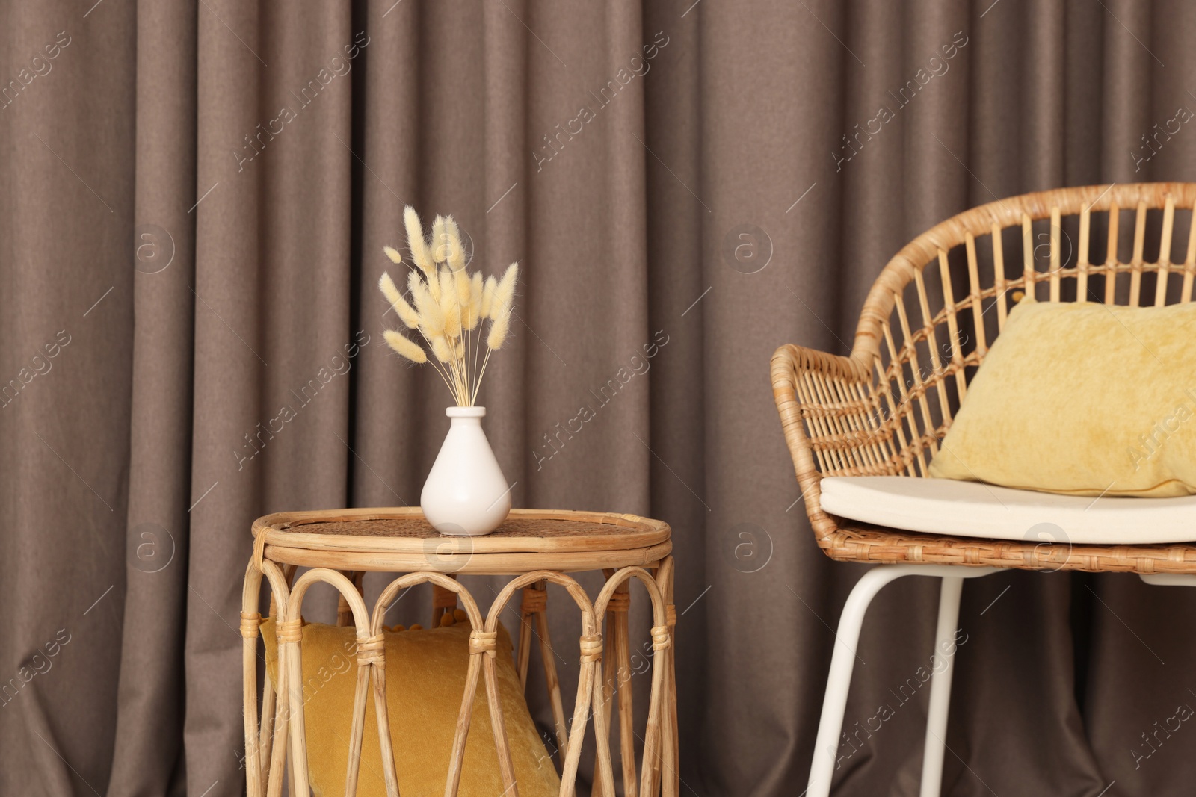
the white ceramic vase distance from viewpoint - 1.62 m.
sensor-to-point at column 1036, row 22 distance - 2.22 m.
farther object (the round rattan tabletop | the point at column 751, row 260) - The point at column 751, row 260.
lens-to-point at column 95, row 189 distance - 2.14 m.
estimated depth of the point at column 96, row 345 - 2.14 m.
Euclidean distance the white ceramic vase at column 466, row 479 to the round rattan tabletop at column 460, row 553 - 0.14 m.
